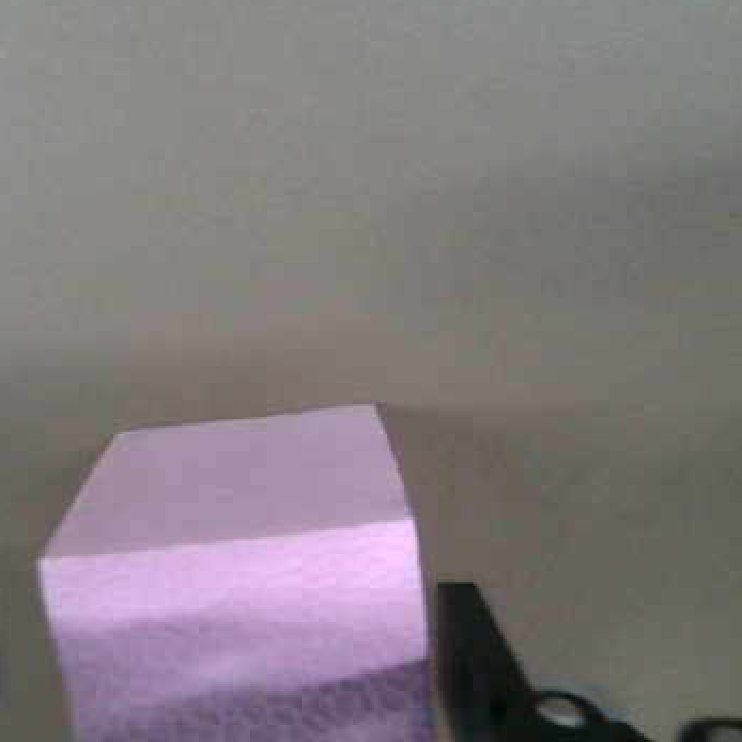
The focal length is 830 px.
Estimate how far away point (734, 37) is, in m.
0.17
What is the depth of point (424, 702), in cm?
12.4
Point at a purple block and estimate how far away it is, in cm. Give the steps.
Pixel: (232, 584)
Edges: (56, 643), (421, 602)
Size in pixels = √((421 − 56)² + (643 − 602)²) = 367 px
True size ≈ 5.5 cm
Depth = focal length × true size / size in pixels = 830 × 5.5 / 367 = 12.4 cm
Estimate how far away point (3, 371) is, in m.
0.18
